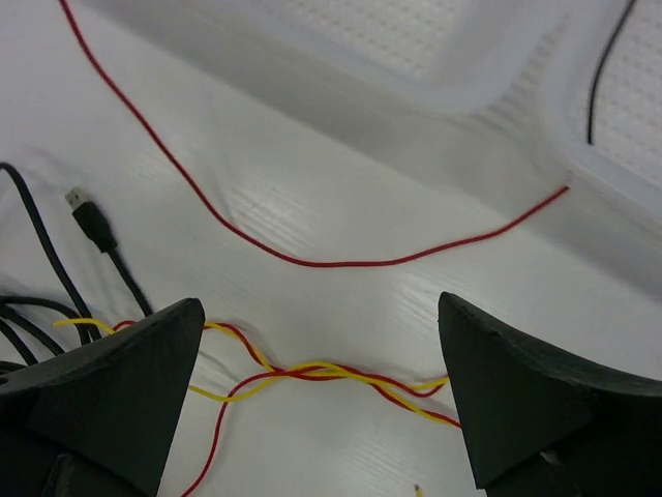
The distance from the camera to the point at column 503, row 424 comes out to 3.7 inches.
The point at column 43, row 196 has a depth from the camera of 11.8 inches.
Measured from the camera, the point at column 284, row 267 is 11.3 inches away.
The distance from the camera to the point at column 450, row 338 is 5.3 inches.
The point at column 284, row 305 appears at a camera distance of 11.2 inches.
Looking through the camera, the point at column 582, row 235 is about 11.0 inches away.
